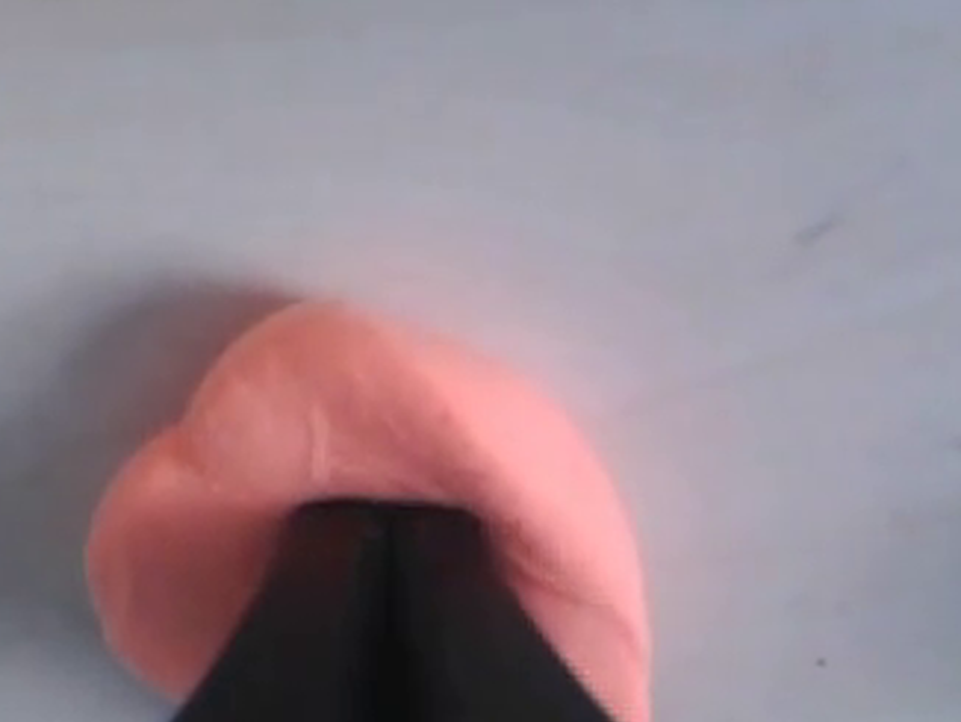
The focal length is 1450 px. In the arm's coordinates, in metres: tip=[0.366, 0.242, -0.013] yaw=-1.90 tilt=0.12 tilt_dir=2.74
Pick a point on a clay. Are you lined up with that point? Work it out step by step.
Clay: at (234, 511)
Going straight down, the gripper lands at: (389, 503)
Offset right in the image ≈ -0.013 m
Offset up in the image ≈ 0.008 m
Image right, in the arm's axes = (cos(yaw), sin(yaw)) = (cos(-1.90), sin(-1.90)) = (-0.323, -0.946)
Image up, in the arm's axes = (-sin(yaw), cos(yaw)) = (0.946, -0.323)
Move = offset right × image right + offset up × image up = -0.013 × (-0.323, -0.946) + 0.008 × (0.946, -0.323) = (0.012, 0.010) m
New position = tip + move = (0.366, 0.242) + (0.012, 0.010) = (0.378, 0.252) m
Distance to move = √(0.012² + 0.010²) = 0.016 m
Lined up (within 0.02 m)? 0.016 < 0.02, so yes
